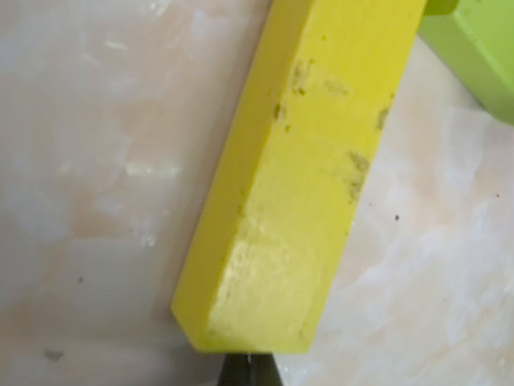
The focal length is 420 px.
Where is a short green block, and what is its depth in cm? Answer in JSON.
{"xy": [497, 26], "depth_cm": 10.2}
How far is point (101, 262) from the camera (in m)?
0.077
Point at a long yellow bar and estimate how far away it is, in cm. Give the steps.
Pixel: (329, 60)
Opposite edges: (243, 88), (380, 134)
Size in pixels = sqrt((380 - 243)**2 + (134 - 88)**2) = 145 px
True size ~ 2.8 cm
Distance = focal length * true size / size in pixels = 420 * 2.8 / 145 = 8.1 cm
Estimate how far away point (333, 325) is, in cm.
11.5
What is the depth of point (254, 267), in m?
0.075
